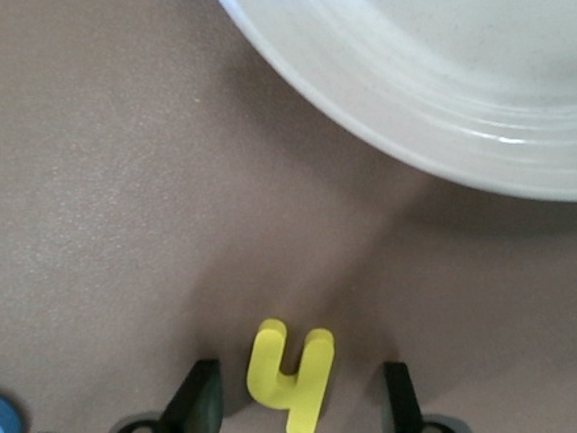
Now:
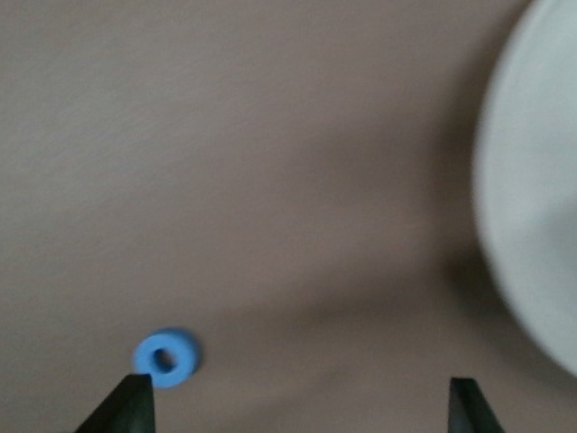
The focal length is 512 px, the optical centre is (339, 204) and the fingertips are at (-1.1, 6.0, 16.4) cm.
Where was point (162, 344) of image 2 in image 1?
out of view
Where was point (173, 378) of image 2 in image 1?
out of view
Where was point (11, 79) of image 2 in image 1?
out of view
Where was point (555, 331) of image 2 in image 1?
[489, 160]
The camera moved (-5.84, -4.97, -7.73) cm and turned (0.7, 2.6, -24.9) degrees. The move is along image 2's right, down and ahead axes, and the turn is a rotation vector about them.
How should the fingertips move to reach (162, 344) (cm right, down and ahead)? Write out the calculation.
Same point in image 1: out of view, so can't triangulate
Estimated depth ≈ 21.9 cm
Right of the camera = (x - centre x) * depth / focal length = (162 - 339) * 21.9 / 512 = -7.6 cm
Down from the camera = (y - centre y) * depth / focal length = (344 - 204) * 21.9 / 512 = 6.0 cm
From the fingertips = (right, down, depth) - fingertips = (-7.6, 6.0, 21.9) - (-1.1, 6.0, 16.4) = (-6.5, 0.0, 5.5) cm
Between the fingers? no
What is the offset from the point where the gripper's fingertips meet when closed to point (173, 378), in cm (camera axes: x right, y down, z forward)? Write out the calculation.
Same point in image 1: out of view, so can't triangulate
Estimated depth ≈ 22.1 cm
Right of the camera = (x - centre x) * depth / focal length = (173 - 339) * 22.1 / 512 = -7.2 cm
Down from the camera = (y - centre y) * depth / focal length = (378 - 204) * 22.1 / 512 = 7.5 cm
From the fingertips = (right, down, depth) - fingertips = (-7.2, 7.5, 22.1) - (-1.1, 6.0, 16.4) = (-6.1, 1.5, 5.7) cm
Between the fingers? no
